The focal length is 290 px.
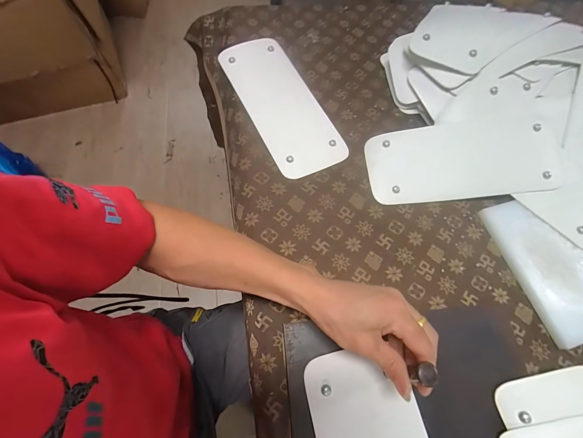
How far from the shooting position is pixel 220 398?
494 mm

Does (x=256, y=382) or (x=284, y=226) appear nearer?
(x=256, y=382)

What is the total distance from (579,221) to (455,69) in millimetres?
293

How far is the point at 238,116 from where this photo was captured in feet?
1.61

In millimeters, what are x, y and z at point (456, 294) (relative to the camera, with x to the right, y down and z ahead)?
(225, 103, 398)

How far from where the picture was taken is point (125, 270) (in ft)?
1.00

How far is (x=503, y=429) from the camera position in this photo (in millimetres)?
331

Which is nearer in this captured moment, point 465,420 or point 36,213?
point 36,213

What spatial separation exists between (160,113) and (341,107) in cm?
115.7

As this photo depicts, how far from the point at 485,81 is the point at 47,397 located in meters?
0.62

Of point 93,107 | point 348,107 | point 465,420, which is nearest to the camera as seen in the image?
point 465,420

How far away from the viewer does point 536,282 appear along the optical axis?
1.327 ft

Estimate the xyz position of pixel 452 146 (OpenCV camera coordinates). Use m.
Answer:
(0.254, -0.114, 0.460)

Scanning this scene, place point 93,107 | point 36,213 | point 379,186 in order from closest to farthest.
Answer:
point 36,213 → point 379,186 → point 93,107

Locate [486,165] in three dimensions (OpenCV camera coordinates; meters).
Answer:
(0.303, -0.084, 0.455)

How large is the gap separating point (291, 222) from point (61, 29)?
1.17m

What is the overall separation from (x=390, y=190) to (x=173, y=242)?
1.039ft

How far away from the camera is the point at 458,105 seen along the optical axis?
0.47 m

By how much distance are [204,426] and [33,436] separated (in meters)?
0.34

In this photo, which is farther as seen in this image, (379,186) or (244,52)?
(244,52)

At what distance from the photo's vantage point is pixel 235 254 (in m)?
0.32

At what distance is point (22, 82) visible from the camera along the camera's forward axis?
1102 mm

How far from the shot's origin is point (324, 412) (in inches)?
12.63
